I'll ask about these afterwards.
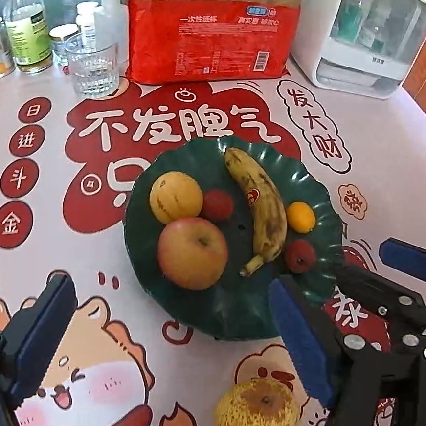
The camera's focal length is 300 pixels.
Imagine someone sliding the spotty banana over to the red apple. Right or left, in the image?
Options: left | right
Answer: left
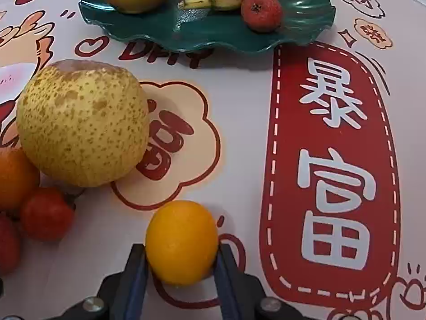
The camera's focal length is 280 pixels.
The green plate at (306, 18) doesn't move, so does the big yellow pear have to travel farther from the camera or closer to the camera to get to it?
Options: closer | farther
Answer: farther
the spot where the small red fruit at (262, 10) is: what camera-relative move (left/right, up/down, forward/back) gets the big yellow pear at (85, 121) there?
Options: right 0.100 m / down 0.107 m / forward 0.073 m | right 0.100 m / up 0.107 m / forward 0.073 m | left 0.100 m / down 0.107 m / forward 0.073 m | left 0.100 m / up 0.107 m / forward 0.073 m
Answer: right 0.100 m / up 0.107 m / forward 0.073 m
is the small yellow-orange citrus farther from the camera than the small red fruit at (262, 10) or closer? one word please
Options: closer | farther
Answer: closer
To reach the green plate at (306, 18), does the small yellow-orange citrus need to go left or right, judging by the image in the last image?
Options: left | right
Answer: right
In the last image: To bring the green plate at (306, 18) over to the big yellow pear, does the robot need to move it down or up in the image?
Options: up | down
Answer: down
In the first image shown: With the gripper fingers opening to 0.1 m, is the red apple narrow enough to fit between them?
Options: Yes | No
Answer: Yes
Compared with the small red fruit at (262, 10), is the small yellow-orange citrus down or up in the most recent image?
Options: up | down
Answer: down
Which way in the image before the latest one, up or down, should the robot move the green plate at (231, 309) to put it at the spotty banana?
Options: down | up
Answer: up
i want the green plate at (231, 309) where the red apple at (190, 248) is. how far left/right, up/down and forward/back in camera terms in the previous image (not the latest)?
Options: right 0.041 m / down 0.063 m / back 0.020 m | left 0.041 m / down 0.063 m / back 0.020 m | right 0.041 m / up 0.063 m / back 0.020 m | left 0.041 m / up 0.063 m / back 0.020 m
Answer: left 0.041 m / up 0.063 m / back 0.020 m
